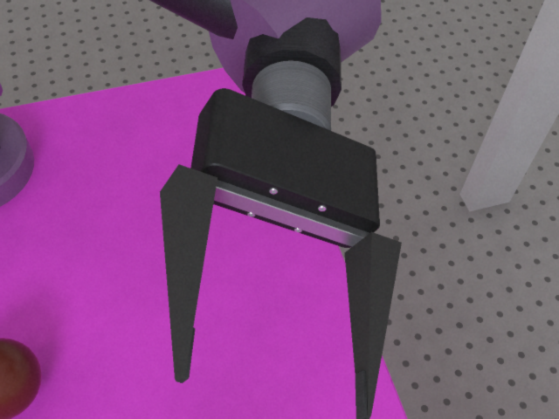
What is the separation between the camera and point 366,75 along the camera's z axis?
177.2cm

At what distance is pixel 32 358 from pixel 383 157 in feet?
3.962

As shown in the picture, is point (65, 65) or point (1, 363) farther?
point (65, 65)

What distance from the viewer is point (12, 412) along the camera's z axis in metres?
0.505

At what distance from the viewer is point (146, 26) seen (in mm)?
1867

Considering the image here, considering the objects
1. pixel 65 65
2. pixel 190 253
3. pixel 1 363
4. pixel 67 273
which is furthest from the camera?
pixel 65 65

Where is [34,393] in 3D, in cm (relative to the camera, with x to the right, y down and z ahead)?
(-19.9, 14.9, 51.7)

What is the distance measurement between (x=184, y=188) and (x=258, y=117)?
0.252ft

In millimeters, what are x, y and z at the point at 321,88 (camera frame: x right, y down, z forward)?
(29, -81, 430)

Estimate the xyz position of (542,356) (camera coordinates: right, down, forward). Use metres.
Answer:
(0.544, 0.304, 1.318)

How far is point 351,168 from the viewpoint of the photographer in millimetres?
416

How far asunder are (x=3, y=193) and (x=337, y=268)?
34.4cm

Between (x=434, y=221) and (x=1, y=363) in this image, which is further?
(x=434, y=221)

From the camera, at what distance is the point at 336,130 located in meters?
1.655

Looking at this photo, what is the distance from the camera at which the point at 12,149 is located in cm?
65.5

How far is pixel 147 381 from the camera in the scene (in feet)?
1.829

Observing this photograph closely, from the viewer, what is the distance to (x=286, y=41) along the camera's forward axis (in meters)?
0.433

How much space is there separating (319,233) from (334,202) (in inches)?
0.99

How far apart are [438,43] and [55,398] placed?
5.242 ft

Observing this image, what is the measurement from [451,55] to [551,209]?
55.7cm

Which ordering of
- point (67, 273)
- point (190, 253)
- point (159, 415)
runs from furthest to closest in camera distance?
point (67, 273) → point (159, 415) → point (190, 253)

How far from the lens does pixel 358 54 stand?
1820 mm
